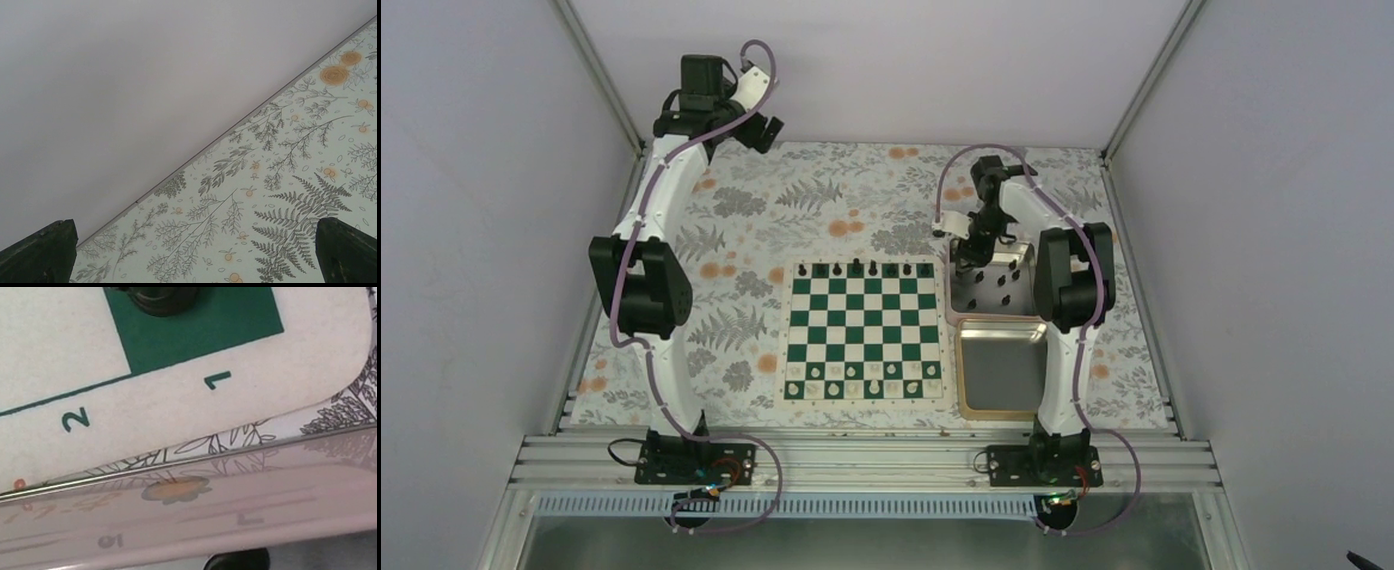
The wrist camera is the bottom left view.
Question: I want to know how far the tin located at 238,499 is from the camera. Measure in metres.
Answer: 0.076

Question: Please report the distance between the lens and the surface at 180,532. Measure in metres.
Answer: 0.067

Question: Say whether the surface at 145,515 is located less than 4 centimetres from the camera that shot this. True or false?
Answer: false

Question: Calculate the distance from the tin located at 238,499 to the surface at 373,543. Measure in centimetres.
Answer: 5.1

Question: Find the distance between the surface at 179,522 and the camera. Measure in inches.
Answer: 2.8

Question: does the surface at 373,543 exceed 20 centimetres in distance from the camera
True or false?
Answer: false

